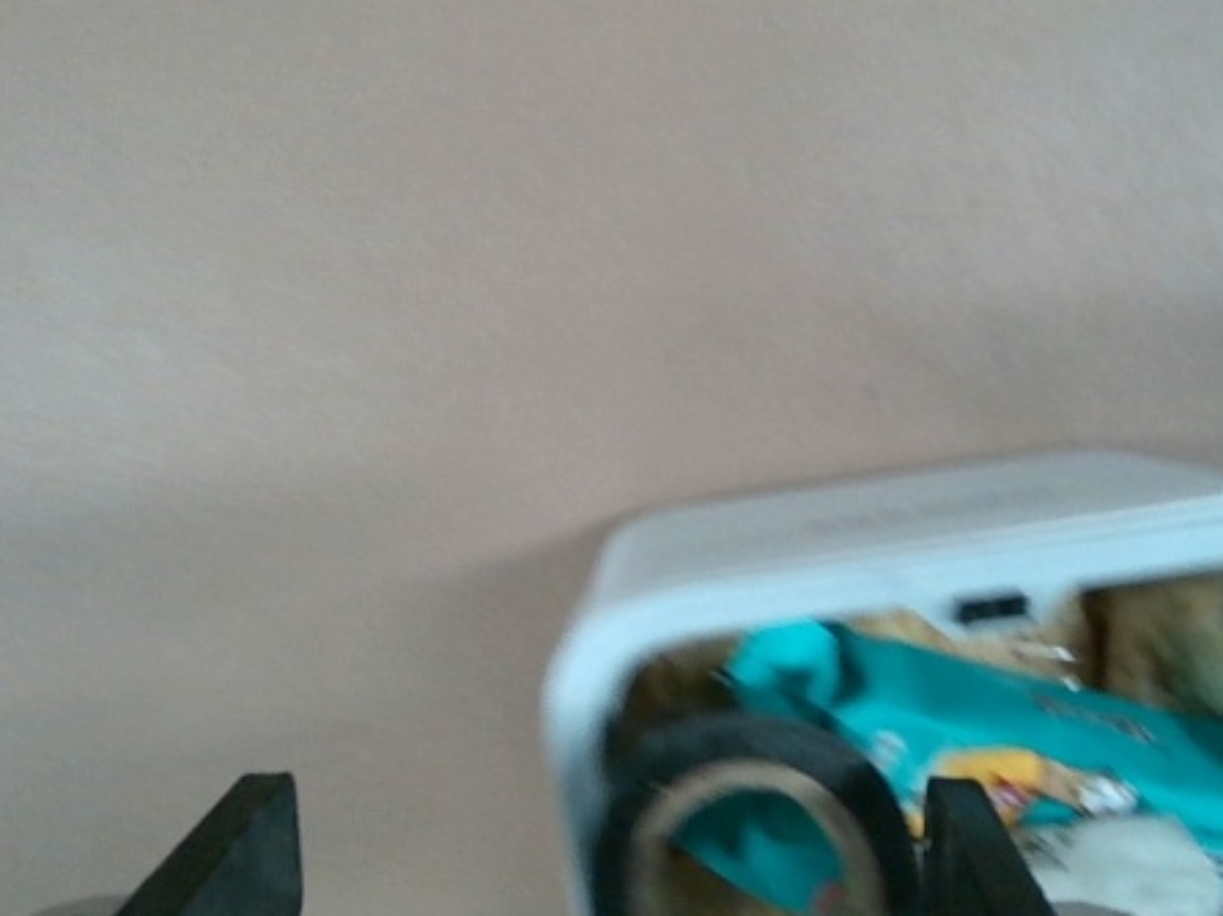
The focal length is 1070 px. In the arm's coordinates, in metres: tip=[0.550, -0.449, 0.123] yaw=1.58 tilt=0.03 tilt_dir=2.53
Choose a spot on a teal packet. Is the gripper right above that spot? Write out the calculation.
Teal packet: pixel (1062, 755)
Going straight down, the gripper lands at: (610, 847)
Offset right in the picture: about 0.077 m
Offset up in the picture: about 0.006 m
Picture right, in the arm's axes = (cos(yaw), sin(yaw)) = (cos(1.58), sin(1.58)) = (-0.009, 1.000)
Picture up, in the arm's axes = (-sin(yaw), cos(yaw)) = (-1.000, -0.009)
Move = offset right * picture right + offset up * picture up = 0.077 * (-0.009, 1.000) + 0.006 * (-1.000, -0.009) = (-0.007, 0.077) m
Goal = tip + move = (0.550, -0.449) + (-0.007, 0.077) = (0.543, -0.372) m
Distance to move = sqrt((-0.007)^2 + 0.077^2) = 0.077 m
Lined up (within 0.02 m)? 0.077 >= 0.02, so no
